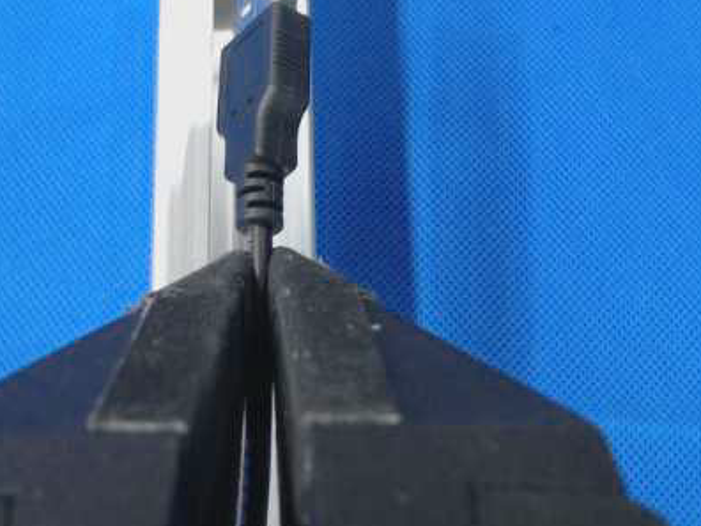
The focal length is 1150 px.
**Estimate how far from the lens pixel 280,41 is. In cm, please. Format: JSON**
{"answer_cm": 16.5}

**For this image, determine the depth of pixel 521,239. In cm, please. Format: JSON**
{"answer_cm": 24.2}

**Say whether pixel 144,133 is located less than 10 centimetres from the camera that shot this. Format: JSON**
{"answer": false}

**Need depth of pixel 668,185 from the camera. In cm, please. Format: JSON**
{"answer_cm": 24.9}

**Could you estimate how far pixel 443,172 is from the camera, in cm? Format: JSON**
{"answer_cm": 24.6}

